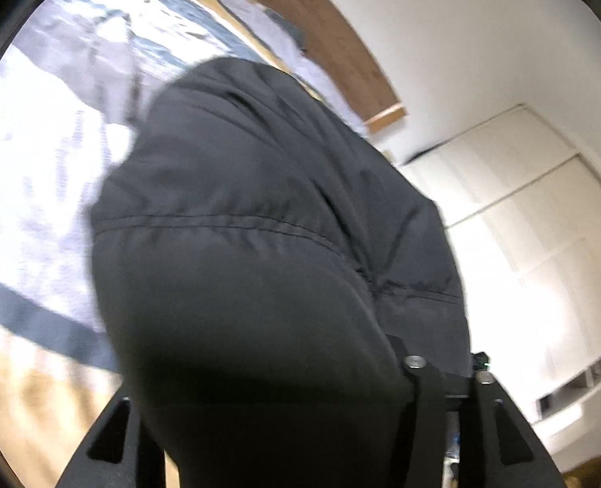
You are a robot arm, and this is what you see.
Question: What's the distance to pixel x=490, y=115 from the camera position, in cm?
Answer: 146.3 centimetres

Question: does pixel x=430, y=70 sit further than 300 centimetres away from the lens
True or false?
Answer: false

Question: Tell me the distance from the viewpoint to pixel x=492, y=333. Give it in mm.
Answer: 1051 millimetres

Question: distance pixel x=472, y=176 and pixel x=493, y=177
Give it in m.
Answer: 0.178 metres

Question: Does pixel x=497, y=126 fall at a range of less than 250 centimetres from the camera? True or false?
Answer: true

